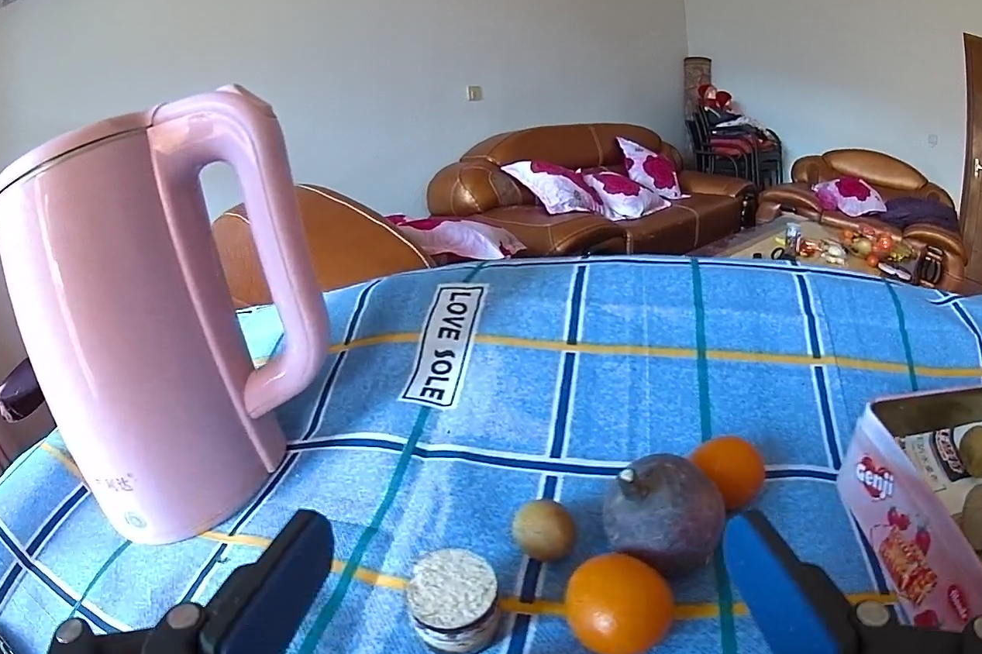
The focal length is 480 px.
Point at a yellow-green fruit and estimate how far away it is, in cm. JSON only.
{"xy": [542, 528], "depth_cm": 17.9}
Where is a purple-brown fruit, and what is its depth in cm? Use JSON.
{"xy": [663, 511], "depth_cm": 15.8}
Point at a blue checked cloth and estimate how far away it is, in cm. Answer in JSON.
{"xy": [598, 364], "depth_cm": 27.1}
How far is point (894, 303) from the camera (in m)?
0.26
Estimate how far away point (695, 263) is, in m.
0.30
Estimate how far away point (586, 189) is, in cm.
209.5
